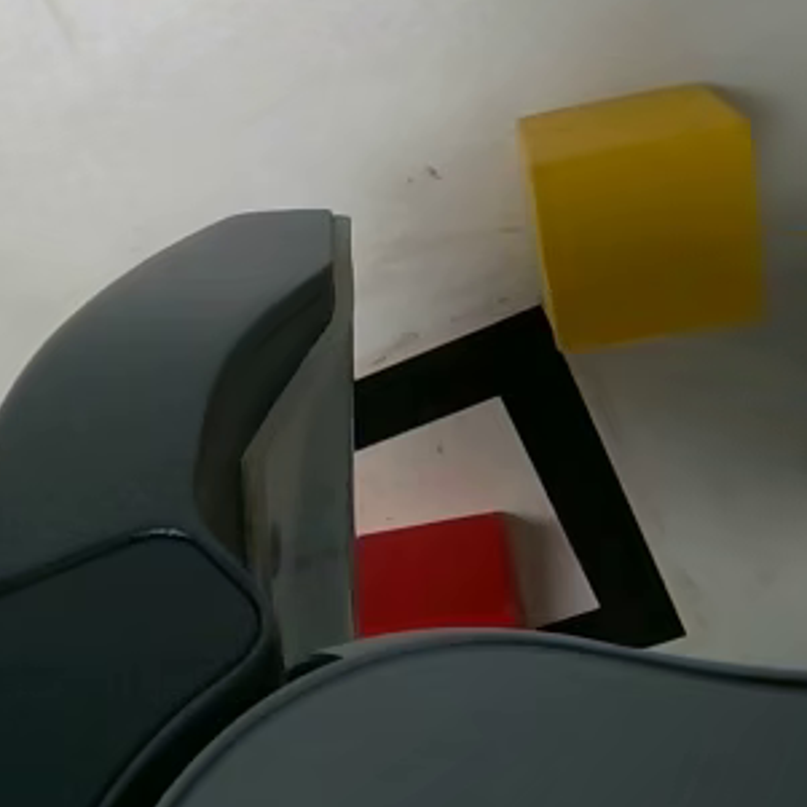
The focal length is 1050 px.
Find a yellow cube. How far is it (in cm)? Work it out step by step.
Pixel: (639, 180)
Endpoints: (538, 233), (755, 197)
Span in pixels = √((755 − 538)² + (233 − 197)²) = 220 px
True span ≈ 4.0 cm
Distance = focal length × true span / span in pixels = 1050 × 4.0 / 220 = 19.1 cm
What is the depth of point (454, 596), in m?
0.251
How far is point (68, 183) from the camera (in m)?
0.250
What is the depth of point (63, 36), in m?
0.235
